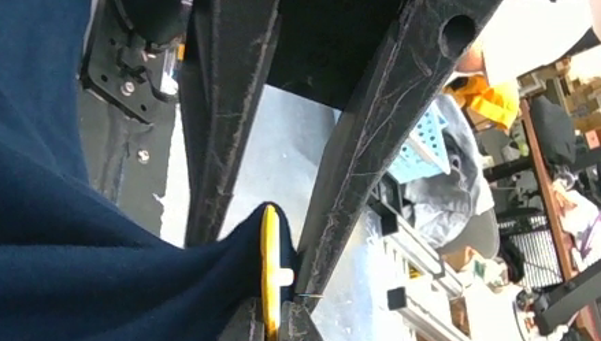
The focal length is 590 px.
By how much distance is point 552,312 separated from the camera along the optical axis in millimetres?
957

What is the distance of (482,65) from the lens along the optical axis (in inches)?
64.44

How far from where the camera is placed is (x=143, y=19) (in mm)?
493

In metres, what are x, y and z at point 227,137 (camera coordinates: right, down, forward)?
(-0.017, -0.008, 0.142)

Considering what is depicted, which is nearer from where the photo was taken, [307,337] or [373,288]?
[307,337]

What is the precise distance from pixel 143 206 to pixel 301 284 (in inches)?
12.65

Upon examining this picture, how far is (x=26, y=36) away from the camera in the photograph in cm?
40.2

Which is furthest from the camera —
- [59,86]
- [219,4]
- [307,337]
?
[59,86]

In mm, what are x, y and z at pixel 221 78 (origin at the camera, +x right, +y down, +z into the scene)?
(-19, -21, 142)

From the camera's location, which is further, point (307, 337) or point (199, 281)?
point (199, 281)

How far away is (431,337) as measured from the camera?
853mm

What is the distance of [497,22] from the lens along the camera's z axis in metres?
1.530

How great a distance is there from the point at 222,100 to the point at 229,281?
0.046 meters

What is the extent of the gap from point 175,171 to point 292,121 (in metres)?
0.251

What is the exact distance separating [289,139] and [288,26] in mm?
522

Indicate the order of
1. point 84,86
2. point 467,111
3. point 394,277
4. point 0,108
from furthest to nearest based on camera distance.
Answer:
point 467,111 → point 394,277 → point 84,86 → point 0,108

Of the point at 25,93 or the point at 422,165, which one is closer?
the point at 25,93

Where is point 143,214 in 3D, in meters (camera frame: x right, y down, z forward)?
(-0.119, 0.033, 0.442)

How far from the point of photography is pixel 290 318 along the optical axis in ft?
0.386

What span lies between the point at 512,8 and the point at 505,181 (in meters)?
2.209

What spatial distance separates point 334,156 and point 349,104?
17 mm

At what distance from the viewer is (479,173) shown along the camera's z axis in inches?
57.97

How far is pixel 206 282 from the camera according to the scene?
6.13 inches
